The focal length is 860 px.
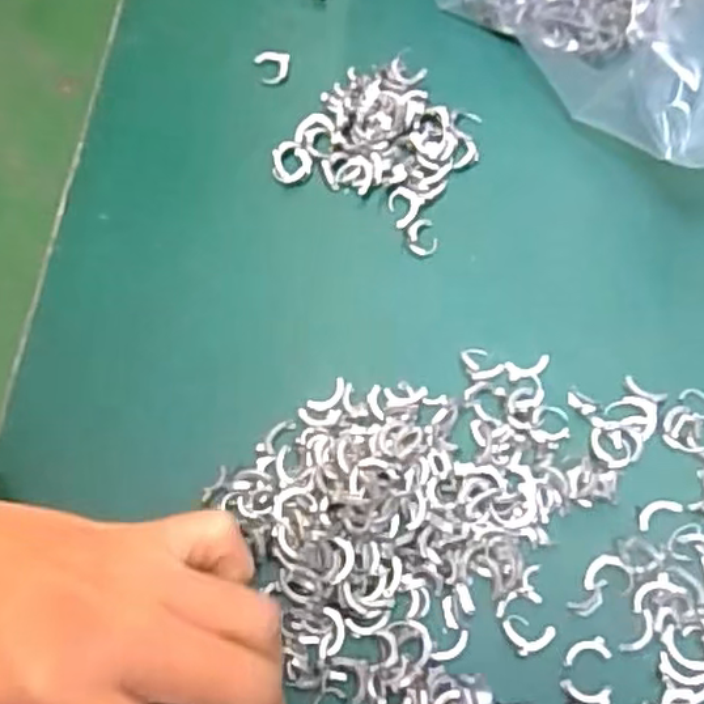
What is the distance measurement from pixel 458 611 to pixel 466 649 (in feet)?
0.036

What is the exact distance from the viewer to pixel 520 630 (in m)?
0.253

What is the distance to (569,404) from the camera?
281 millimetres

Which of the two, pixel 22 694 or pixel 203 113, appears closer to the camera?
pixel 22 694

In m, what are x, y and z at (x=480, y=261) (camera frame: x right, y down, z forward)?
(0.045, -0.032, 0.302)

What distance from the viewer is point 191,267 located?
302mm

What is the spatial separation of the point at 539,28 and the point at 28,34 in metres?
1.127

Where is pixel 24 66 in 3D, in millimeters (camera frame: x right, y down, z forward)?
(-475, -414, 1240)

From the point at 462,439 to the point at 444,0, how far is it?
0.182 m

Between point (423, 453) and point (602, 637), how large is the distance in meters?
0.075

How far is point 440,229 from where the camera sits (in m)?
0.307

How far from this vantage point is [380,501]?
0.261 m

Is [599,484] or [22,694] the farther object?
[599,484]

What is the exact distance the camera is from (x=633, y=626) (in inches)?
10.02

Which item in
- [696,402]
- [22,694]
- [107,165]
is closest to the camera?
[22,694]

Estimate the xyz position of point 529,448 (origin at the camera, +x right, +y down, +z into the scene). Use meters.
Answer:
(0.056, 0.031, 0.273)

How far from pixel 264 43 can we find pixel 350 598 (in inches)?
8.43

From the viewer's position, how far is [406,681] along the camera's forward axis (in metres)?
0.244

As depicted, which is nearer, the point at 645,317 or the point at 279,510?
the point at 279,510

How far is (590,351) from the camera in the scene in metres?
0.289

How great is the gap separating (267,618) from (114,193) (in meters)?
0.171

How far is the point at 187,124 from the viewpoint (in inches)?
12.77

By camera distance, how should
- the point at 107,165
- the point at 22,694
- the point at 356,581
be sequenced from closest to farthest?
the point at 22,694, the point at 356,581, the point at 107,165
